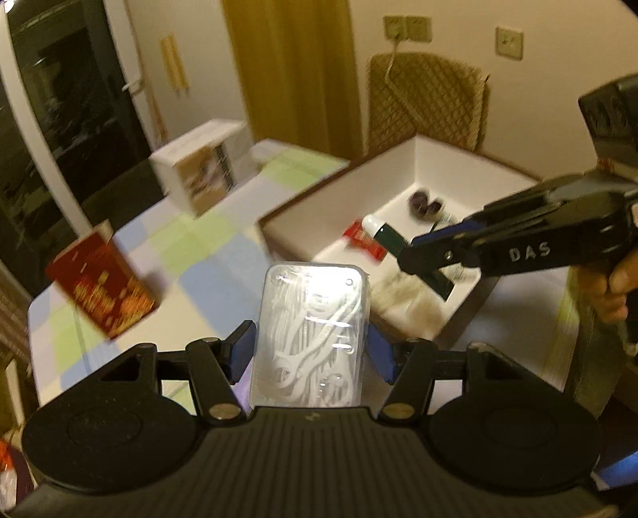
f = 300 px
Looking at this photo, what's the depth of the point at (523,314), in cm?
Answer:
about 32.4 cm
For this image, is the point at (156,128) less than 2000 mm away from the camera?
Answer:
yep
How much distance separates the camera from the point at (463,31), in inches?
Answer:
about 23.8 in
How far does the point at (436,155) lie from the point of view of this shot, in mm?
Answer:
about 473 mm
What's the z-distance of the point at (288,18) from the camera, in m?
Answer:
about 0.653 m
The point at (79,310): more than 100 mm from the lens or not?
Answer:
yep
